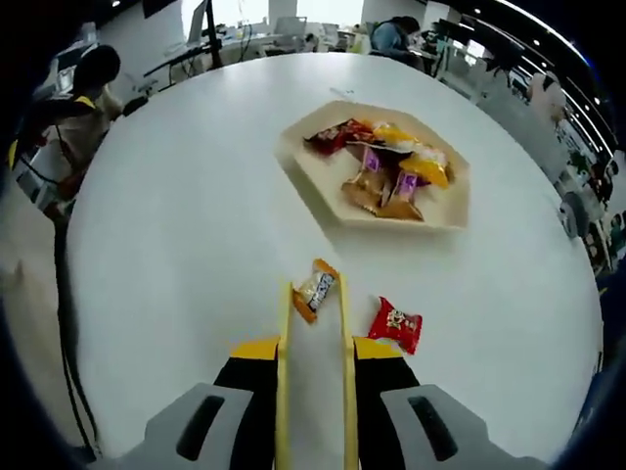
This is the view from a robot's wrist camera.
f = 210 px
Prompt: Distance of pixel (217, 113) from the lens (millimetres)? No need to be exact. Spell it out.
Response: two hundred sixty-nine millimetres

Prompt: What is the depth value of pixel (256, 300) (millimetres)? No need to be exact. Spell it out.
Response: one hundred forty-one millimetres

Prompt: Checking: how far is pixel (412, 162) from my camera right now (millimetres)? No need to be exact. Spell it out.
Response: one hundred seventy-four millimetres

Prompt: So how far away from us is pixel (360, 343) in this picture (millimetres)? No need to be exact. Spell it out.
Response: ninety millimetres

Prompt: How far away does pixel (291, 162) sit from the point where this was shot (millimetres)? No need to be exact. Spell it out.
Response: two hundred nine millimetres

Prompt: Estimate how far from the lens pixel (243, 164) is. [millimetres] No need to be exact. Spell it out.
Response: two hundred four millimetres

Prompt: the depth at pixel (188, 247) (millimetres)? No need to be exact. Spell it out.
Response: one hundred fifty-six millimetres

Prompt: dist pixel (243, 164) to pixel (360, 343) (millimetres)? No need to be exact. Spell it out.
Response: two hundred two millimetres

